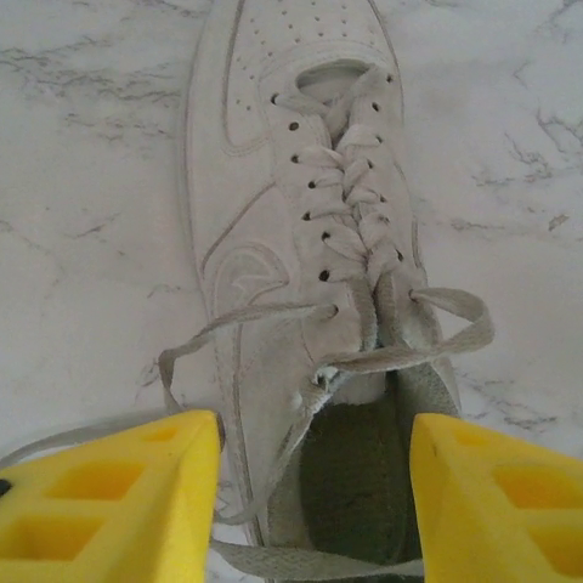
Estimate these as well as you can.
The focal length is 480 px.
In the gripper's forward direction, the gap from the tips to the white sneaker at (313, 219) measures 0.076 m.
